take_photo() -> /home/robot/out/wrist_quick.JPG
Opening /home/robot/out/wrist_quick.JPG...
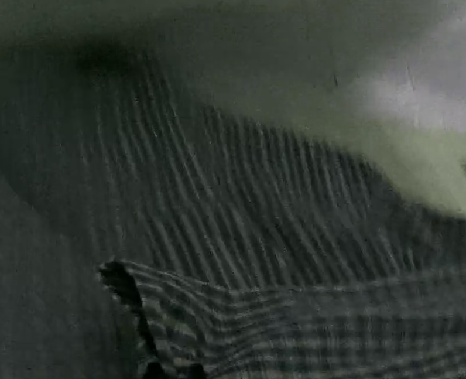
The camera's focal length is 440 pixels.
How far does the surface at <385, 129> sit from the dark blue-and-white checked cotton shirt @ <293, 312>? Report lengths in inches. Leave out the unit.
12.0
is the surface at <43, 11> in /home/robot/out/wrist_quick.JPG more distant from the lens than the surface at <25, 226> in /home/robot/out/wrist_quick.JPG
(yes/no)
yes
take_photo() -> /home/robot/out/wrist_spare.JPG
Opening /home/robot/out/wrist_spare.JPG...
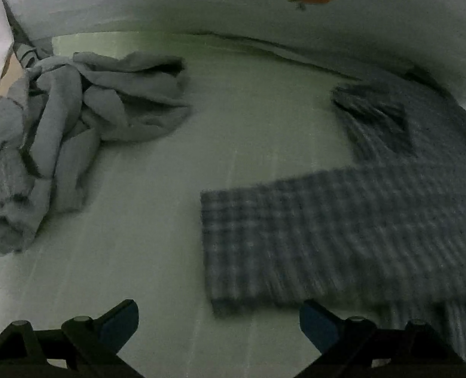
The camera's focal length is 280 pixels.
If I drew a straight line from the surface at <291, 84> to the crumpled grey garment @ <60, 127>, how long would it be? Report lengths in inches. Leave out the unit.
10.8
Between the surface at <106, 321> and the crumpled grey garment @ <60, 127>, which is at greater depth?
crumpled grey garment @ <60, 127>
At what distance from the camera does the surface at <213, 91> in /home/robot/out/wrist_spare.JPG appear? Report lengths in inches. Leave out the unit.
13.1
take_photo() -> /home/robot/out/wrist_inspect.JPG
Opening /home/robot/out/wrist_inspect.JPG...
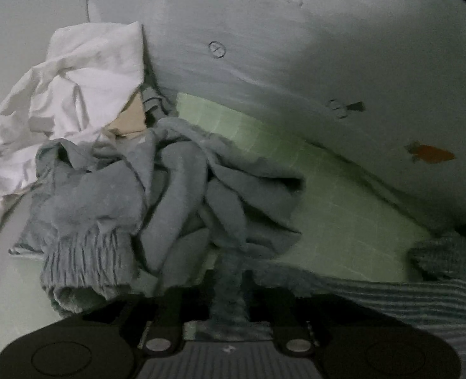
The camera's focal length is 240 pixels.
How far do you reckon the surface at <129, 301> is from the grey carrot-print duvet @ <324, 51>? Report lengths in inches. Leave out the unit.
11.7
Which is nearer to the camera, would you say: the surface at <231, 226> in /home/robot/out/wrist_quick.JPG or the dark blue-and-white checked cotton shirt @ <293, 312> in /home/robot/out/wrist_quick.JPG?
dark blue-and-white checked cotton shirt @ <293, 312> in /home/robot/out/wrist_quick.JPG
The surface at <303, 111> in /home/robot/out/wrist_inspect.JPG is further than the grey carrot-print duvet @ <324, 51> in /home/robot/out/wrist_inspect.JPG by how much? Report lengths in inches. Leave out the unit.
3.2
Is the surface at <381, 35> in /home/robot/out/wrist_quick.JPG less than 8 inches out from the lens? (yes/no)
no
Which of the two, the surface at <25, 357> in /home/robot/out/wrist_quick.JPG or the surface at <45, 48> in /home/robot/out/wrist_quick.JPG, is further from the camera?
surface at <45, 48> in /home/robot/out/wrist_quick.JPG
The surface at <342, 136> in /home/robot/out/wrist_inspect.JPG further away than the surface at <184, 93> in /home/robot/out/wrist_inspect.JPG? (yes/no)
no
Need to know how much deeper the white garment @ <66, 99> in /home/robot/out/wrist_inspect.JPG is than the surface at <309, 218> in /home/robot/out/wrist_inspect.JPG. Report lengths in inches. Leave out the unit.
1.7
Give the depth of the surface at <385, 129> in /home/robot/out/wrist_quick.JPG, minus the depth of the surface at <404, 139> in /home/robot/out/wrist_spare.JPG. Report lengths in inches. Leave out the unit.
8.3
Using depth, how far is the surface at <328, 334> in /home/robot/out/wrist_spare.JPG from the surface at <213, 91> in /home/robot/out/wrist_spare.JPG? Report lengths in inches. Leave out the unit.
11.8
